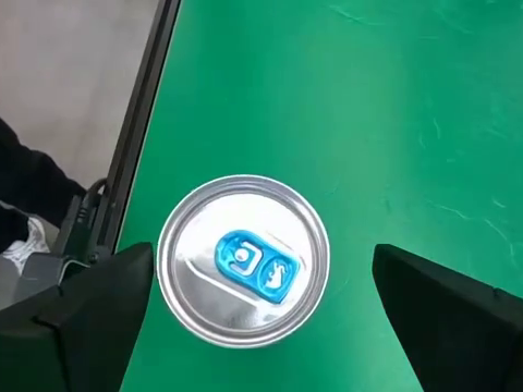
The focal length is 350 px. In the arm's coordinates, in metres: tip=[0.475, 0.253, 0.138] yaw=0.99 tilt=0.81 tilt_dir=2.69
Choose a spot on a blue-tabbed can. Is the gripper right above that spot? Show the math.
Blue-tabbed can: at (244, 261)
Going straight down, the gripper lands at: (266, 257)
Gap right in the picture ≈ -0.006 m
Gap up in the picture ≈ -0.004 m
Picture right, in the arm's axes = (cos(yaw), sin(yaw)) = (cos(0.99), sin(0.99)) = (0.549, 0.836)
Picture up, in the arm's axes = (-sin(yaw), cos(yaw)) = (-0.836, 0.549)
Move = gap right · picture right + gap up · picture up = -0.006 · (0.549, 0.836) + (-0.004) · (-0.836, 0.549) = (0.000, -0.007) m
Target = tip + move = (0.475, 0.253) + (0.000, -0.007) = (0.475, 0.246) m
Length of the move = √(0.000² + (-0.007)²) = 0.007 m
Lined up (within 0.02 m)? 0.007 < 0.02, so yes
